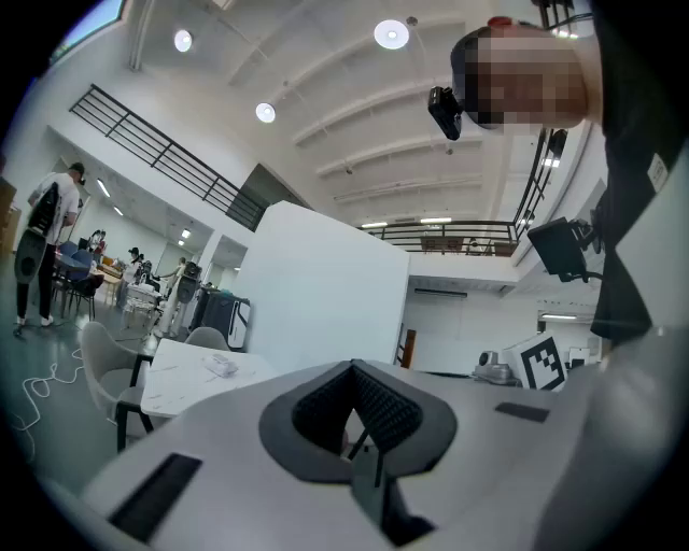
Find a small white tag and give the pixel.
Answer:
[655, 170]

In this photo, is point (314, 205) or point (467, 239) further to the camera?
point (314, 205)

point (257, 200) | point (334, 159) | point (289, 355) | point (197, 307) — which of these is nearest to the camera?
point (289, 355)

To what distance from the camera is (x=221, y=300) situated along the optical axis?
2137 mm

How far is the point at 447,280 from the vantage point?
10.092 ft

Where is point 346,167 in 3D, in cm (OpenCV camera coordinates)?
(-4.2, -376.3, 487.2)

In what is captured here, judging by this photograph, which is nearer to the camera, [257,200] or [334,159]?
[257,200]

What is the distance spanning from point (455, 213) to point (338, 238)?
19.697 ft

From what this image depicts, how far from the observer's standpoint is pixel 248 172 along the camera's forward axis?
375.0 centimetres

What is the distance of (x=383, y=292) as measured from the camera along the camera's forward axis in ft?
5.608

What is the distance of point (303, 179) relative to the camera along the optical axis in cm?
518.4

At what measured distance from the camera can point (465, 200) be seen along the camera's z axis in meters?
5.031

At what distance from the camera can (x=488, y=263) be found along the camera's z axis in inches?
98.09

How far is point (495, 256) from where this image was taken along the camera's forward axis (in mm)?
2447

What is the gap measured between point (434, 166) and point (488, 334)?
5136mm

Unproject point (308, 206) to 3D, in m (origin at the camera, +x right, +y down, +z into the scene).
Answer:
(-1.447, -2.700, 5.673)

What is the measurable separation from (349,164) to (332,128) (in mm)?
1271

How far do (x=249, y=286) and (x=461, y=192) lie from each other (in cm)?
720.7
